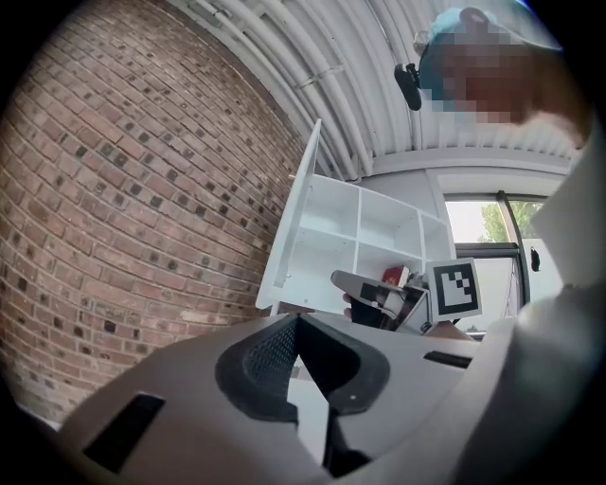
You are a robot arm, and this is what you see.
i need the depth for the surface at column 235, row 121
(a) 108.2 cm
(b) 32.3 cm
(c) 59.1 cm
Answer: c
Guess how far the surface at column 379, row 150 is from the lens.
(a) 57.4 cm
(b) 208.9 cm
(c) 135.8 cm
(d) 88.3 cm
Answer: c
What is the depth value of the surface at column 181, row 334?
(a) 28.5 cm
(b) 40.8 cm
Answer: b
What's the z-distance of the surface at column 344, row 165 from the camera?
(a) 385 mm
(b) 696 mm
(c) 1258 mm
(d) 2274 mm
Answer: c
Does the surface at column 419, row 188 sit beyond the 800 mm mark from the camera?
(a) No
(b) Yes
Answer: b
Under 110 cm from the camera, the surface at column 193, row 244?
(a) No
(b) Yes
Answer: b
